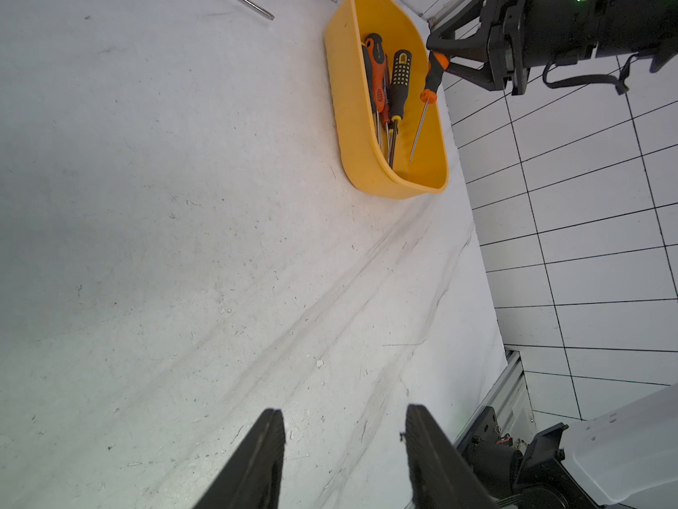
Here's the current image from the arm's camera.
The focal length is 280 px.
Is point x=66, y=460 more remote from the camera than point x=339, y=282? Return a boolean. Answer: false
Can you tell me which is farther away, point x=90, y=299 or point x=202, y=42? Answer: point x=202, y=42
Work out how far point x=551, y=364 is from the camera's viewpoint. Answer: roughly 58.8 centimetres
